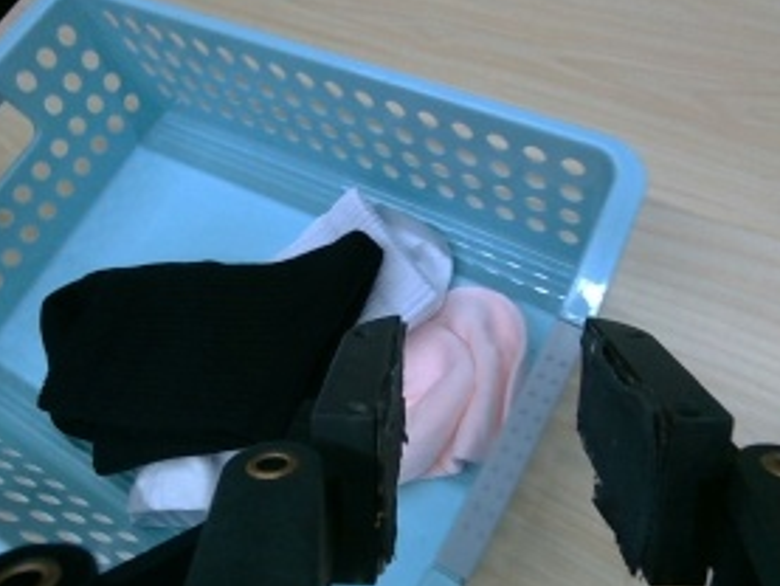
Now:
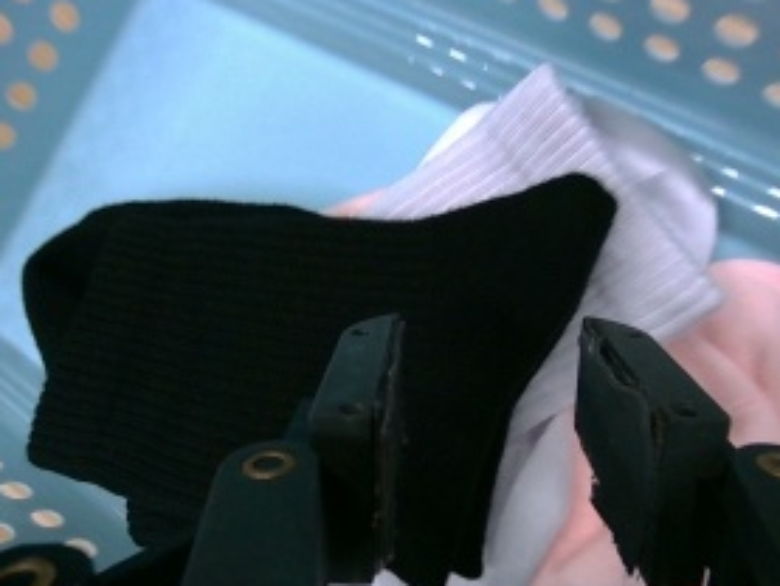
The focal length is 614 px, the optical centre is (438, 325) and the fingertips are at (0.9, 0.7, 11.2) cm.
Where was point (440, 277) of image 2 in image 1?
[291, 291]
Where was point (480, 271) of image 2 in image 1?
[313, 286]
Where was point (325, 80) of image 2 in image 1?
[238, 201]
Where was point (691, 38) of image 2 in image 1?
[426, 175]
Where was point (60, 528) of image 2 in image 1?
[38, 473]
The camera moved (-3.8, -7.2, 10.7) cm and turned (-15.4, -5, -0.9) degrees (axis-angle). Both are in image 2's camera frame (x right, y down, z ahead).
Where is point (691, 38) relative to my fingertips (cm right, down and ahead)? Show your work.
Match in image 1: (426, 175)
Lens distortion: small
Corrected for the turn = (426, 175) rotated by (15.4, 5, 0.9) degrees = (486, -18)
Shift in x = 486 - 691 = -205 px
Pixels from centre = 486 - 438 = 48 px
Depth = (focal length * move right - pixels from centre * move ahead) / shift = (614 * (-3.8) - 48 * 10.7) / (-205) = (-2333.2 - 513.6) / (-205) = -2846.8 / (-205) = 13.9 cm
Right of the camera = (x - centre x) * depth / focal length = (691 - 438) * 13.9 / 614 = 5.7 cm
Down from the camera = (y - centre y) * depth / focal length = (38 - 325) * 13.9 / 614 = -6.5 cm
Offset = (right, down, depth) - fingertips = (5.7, -6.5, 13.9) - (0.9, 0.7, 11.2) = (4.8, -7.2, 2.7) cm
Is that point where the fingertips would close? no
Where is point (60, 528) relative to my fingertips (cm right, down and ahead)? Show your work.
Match in image 1: (38, 473)
Lens distortion: small
Corrected for the turn = (38, 473) rotated by (15.4, 5, 0.9) degrees = (118, 297)
Shift in y = 297 - 528 = -231 px
Pixels from centre = 297 - 325 = -28 px
Depth = (focal length * move down - pixels from centre * move ahead) / shift = (614 * (-7.2) - (-28) * 10.7) / (-231) = (-4420.8 - (-299.6)) / (-231) = -4121.2 / (-231) = 17.8 cm
Right of the camera = (x - centre x) * depth / focal length = (60 - 438) * 17.8 / 614 = -11.0 cm
Down from the camera = (y - centre y) * depth / focal length = (528 - 325) * 17.8 / 614 = 5.9 cm
Offset = (right, down, depth) - fingertips = (-11.0, 5.9, 17.8) - (0.9, 0.7, 11.2) = (-11.9, 5.2, 6.6) cm
Is that point where the fingertips would close? no
